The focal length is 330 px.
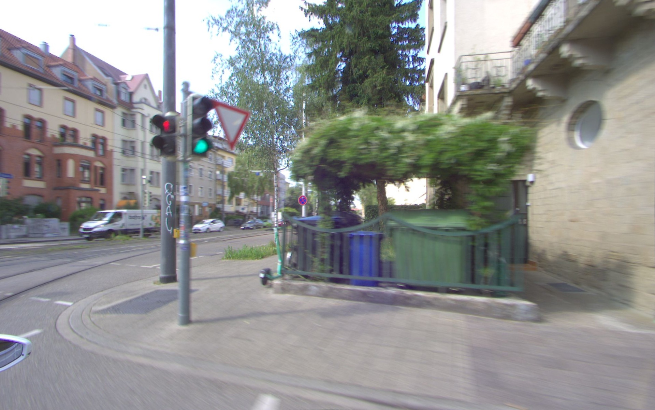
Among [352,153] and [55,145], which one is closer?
[352,153]

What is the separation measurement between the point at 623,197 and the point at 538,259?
362 centimetres

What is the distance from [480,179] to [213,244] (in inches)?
672

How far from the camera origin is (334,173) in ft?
19.9

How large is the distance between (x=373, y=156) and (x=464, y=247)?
6.41 ft

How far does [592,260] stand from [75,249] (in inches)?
746

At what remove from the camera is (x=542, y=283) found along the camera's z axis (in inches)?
287

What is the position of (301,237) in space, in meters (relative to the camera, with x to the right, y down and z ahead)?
(-0.48, 0.46, 6.12)

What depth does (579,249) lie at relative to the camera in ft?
22.4

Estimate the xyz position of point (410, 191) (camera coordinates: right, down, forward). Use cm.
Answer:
(227, -54, 925)

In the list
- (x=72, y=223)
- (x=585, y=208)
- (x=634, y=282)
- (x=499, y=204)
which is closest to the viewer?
(x=499, y=204)

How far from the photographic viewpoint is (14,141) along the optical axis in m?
30.0

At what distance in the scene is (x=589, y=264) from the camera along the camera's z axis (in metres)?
6.50

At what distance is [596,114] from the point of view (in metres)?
7.15

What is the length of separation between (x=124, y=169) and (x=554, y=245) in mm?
47132

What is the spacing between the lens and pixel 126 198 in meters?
42.9

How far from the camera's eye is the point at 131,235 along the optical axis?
2450 cm

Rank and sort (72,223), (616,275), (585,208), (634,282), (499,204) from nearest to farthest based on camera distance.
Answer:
(499,204), (634,282), (616,275), (585,208), (72,223)

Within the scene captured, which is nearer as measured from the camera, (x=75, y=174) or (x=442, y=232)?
(x=442, y=232)

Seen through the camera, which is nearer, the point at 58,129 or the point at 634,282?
the point at 634,282

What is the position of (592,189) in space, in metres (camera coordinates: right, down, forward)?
(5.09, -0.40, 6.45)

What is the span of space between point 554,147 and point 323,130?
592cm

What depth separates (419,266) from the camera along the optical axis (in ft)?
17.6
